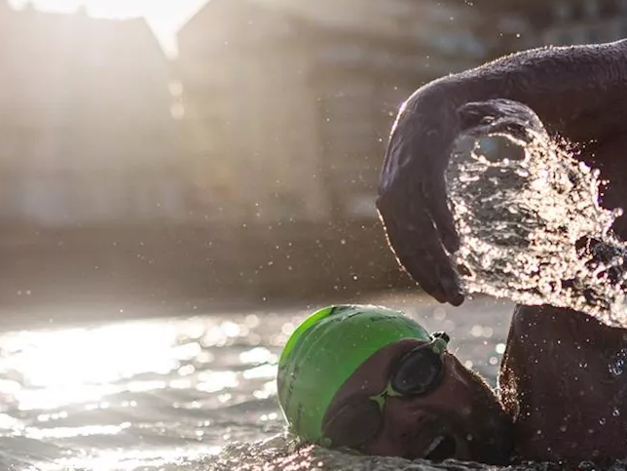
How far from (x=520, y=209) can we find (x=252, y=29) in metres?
67.2

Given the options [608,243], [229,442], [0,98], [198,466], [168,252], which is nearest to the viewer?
[608,243]

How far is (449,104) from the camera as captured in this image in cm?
366

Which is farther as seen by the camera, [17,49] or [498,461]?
[17,49]

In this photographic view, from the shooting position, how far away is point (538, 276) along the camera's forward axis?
172 inches

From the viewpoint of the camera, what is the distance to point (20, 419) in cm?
1053

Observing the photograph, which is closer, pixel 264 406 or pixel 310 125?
pixel 264 406

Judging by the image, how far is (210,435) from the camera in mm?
8751

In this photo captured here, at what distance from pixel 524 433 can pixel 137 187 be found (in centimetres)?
6052

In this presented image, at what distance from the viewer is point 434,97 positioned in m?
3.66

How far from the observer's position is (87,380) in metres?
14.2

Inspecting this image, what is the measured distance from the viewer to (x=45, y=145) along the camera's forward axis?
62142 millimetres

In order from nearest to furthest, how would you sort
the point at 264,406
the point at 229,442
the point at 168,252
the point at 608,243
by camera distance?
the point at 608,243 → the point at 229,442 → the point at 264,406 → the point at 168,252

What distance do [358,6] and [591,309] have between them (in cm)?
7017

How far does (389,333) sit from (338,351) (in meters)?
0.18

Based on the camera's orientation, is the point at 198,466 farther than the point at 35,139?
No

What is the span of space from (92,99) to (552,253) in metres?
61.0

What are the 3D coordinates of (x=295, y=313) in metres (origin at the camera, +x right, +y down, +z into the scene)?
(-0.44, 1.93, 35.87)

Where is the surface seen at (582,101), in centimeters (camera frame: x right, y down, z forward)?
(79, -39, 418)

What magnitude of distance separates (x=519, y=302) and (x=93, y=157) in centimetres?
6000

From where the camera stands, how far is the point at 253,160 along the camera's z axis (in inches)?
2699

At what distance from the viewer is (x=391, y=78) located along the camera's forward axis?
72.0 m

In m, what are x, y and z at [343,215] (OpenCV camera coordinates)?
(1.27, -0.88, 61.81)
